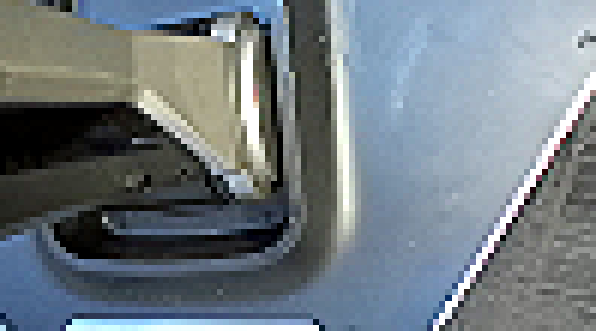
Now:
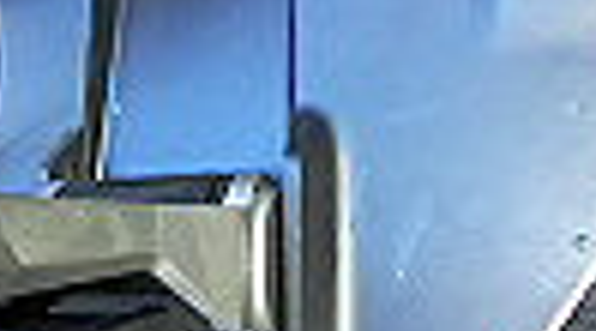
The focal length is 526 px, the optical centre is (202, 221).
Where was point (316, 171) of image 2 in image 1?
[302, 8]
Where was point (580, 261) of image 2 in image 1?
[587, 62]
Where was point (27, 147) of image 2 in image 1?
out of view
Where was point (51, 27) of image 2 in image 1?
out of view
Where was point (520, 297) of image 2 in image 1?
[523, 110]
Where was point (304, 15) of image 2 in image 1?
out of view
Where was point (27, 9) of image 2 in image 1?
out of view
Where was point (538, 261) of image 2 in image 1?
[542, 69]
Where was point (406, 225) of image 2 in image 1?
[402, 51]
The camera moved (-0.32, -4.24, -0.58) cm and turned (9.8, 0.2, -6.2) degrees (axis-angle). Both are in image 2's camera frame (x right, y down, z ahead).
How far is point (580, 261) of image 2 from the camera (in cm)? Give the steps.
Same point in image 1: (587, 62)
Lens distortion: small
Without the rotation = (587, 62) rotated by (-9.8, -0.2, 6.2) degrees = (583, 197)
Parallax in y = 197 − 261 = -64 px
Pixels from centre = 197 − 221 = -24 px
Depth = (focal length × move down − pixels from centre × move ahead) ÷ parallax = (526 × (-4.24) − (-24) × (-0.58)) ÷ (-64) = (-2230.24 − 13.92) ÷ (-64) = -2244.16 ÷ (-64) = 35.1 cm
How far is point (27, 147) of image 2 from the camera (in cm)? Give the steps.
Same point in image 1: out of view, so can't triangulate
Depth ≈ 51.2 cm
